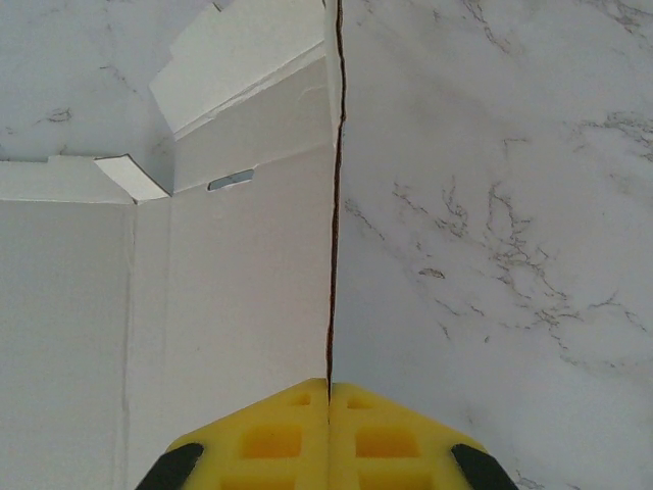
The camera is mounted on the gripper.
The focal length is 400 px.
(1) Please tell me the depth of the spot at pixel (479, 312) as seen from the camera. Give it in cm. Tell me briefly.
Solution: The estimated depth of the spot at pixel (479, 312) from the camera is 22.6 cm.
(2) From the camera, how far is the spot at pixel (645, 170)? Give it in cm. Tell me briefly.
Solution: Along the camera's viewing axis, the spot at pixel (645, 170) is 23.0 cm out.
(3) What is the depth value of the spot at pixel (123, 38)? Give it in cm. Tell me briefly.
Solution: Along the camera's viewing axis, the spot at pixel (123, 38) is 22.3 cm out.
